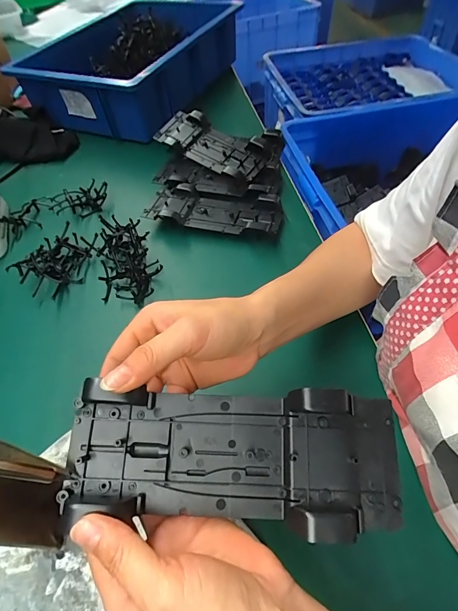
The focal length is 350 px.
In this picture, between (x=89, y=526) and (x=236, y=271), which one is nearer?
(x=89, y=526)

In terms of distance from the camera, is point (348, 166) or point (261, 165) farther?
point (348, 166)

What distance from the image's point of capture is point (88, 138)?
2.322ft

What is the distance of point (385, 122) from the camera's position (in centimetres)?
102.6

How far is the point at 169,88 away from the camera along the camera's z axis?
65.2cm

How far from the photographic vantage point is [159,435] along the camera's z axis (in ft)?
0.696

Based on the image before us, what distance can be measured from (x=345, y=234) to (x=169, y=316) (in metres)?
0.231

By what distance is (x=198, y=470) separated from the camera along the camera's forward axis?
0.208 meters

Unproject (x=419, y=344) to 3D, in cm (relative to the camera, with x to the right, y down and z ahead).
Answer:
(13.3, 2.8, 24.4)

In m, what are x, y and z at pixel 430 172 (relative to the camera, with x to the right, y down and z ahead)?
(0.159, -0.105, 0.274)

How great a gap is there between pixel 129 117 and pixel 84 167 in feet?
0.417

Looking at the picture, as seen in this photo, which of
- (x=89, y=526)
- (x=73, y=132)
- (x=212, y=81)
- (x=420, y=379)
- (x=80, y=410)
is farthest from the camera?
(x=212, y=81)

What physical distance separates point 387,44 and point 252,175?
4.357 ft

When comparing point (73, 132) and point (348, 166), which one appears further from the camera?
point (348, 166)

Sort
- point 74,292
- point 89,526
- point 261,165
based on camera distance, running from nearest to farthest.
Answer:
point 89,526 < point 74,292 < point 261,165

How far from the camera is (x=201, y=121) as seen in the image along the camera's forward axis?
586 mm

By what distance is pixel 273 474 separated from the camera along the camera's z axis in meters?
0.208

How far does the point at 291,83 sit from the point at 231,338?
130.0 centimetres

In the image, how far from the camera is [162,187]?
543 millimetres

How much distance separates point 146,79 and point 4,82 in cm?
46.2

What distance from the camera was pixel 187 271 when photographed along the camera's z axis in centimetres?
46.6

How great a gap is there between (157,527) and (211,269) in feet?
1.051

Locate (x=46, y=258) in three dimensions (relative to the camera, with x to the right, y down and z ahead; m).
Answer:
(-0.246, -0.063, 0.467)
